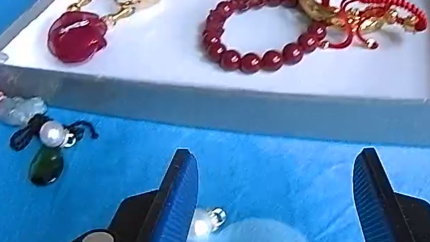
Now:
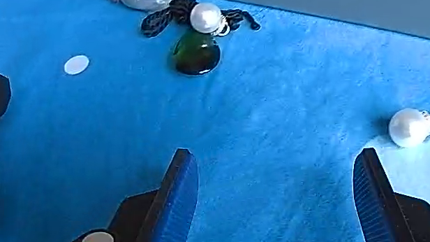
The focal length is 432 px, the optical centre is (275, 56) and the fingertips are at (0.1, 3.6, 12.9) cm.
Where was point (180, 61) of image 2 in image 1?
[35, 173]
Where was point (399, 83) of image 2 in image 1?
[203, 181]
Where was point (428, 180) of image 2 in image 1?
out of view
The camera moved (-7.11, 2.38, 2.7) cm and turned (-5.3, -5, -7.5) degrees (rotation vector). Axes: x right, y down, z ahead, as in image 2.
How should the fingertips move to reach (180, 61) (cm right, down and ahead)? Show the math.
Match in image 1: (35, 173)
Lens distortion: too large to triangulate
Estimated depth ≈ 17.4 cm
Right of the camera = (x - centre x) * depth / focal length = (180 - 275) * 17.4 / 432 = -3.8 cm
Down from the camera = (y - centre y) * depth / focal length = (61 - 56) * 17.4 / 432 = 0.2 cm
From the fingertips = (right, down, depth) - fingertips = (-3.8, 0.2, 17.4) - (0.1, 3.6, 12.9) = (-3.9, -3.4, 4.5) cm
Would closing now pinch that exact spot? no
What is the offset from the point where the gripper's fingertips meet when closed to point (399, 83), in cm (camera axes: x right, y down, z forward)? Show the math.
Match in image 1: (203, 181)
Lens distortion: small
Without the rotation = (203, 181) rotated by (5.3, 5, 7.5) degrees = (230, 130)
Disparity in x = 230 - 399 = -169 px
Pixels from centre = 230 - 275 = -45 px
Depth = (focal length * move right - pixels from centre * move ahead) / disparity = (432 * (-7.11) - (-45) * 2.7) / (-169) = (-3071.52 - (-121.5)) / (-169) = -2950.02 / (-169) = 17.5 cm
Right of the camera ≈ 5.2 cm
Down from the camera ≈ 1.1 cm
From the fingertips = (right, down, depth) - fingertips = (5.2, 1.1, 17.5) - (0.1, 3.6, 12.9) = (5.1, -2.5, 4.6) cm
Would closing now pinch that exact spot? no
